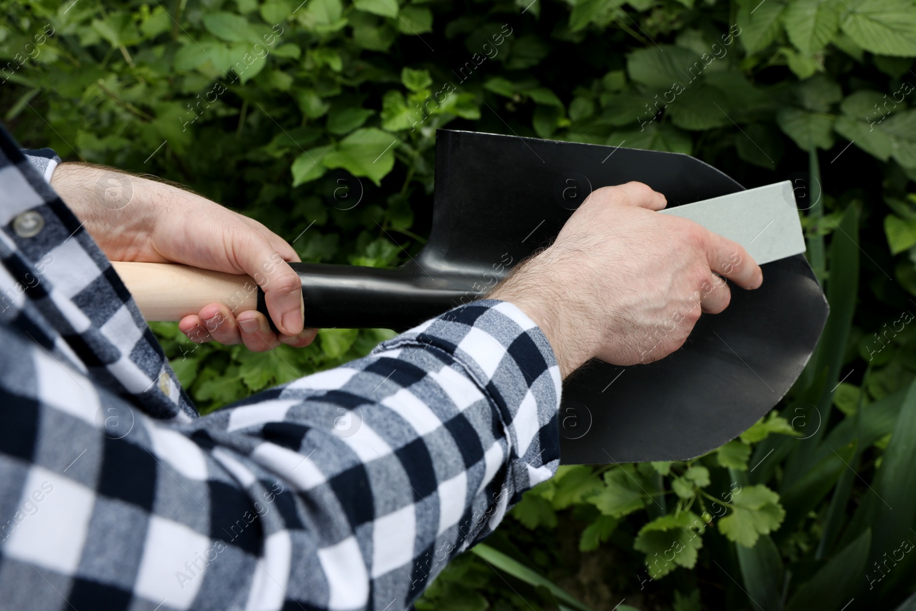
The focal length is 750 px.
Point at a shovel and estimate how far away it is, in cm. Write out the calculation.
Pixel: (520, 224)
Opposite edges: (119, 267), (822, 322)
Apparent span = sqrt((822 - 119)**2 + (322 - 267)**2) = 705 px
Physical span ~ 49.0 cm
Distance = focal length * physical span / apparent span = 750 * 49.0 / 705 = 52.1 cm
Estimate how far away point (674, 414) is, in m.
0.52
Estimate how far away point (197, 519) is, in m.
0.27
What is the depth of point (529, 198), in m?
0.53
